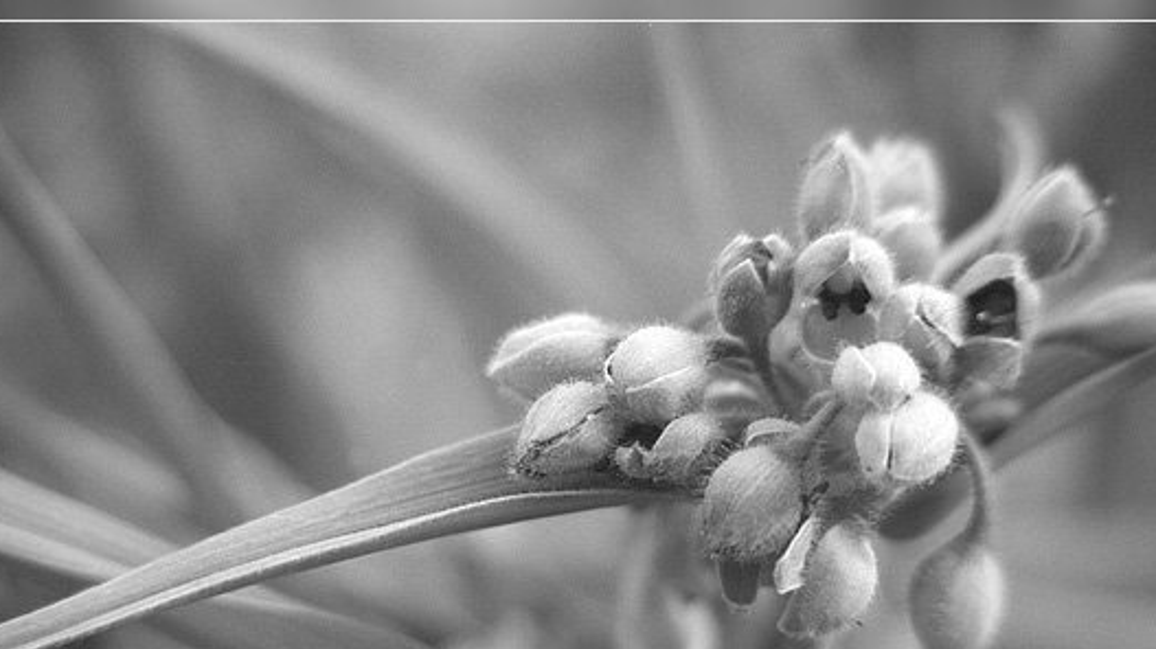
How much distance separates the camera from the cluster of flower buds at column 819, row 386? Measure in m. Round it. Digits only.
0.24
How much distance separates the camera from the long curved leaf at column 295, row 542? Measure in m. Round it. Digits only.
0.22
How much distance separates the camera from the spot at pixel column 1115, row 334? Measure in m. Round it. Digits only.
0.25
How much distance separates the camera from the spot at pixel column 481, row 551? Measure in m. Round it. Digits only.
0.34
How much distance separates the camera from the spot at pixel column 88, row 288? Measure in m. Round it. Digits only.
0.29
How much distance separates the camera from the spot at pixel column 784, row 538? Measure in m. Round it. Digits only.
0.22
